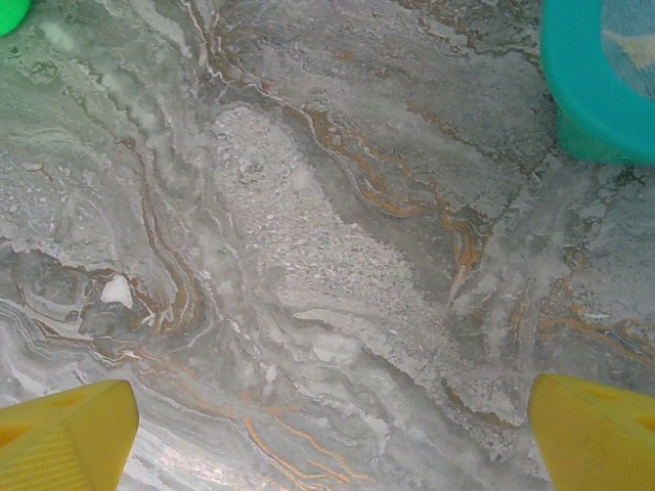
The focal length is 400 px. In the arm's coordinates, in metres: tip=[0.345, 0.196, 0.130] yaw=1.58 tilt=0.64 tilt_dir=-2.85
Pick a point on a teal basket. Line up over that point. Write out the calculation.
Teal basket: at (594, 92)
Where the gripper would land: (377, 351)
Gap right in the image ≈ 0.066 m
Gap up in the image ≈ 0.071 m
Image right, in the arm's axes = (cos(yaw), sin(yaw)) = (cos(1.58), sin(1.58)) = (-0.009, 1.000)
Image up, in the arm's axes = (-sin(yaw), cos(yaw)) = (-1.000, -0.009)
Move = gap right · image right + gap up · image up = 0.066 · (-0.009, 1.000) + 0.071 · (-1.000, -0.009) = (-0.072, 0.065) m
Target = tip + move = (0.345, 0.196) + (-0.072, 0.065) = (0.273, 0.261) m
Length of the move = √((-0.072)² + 0.065²) = 0.097 m
Lined up before moving (within 0.02 m)? 0.097 ≥ 0.02, so no
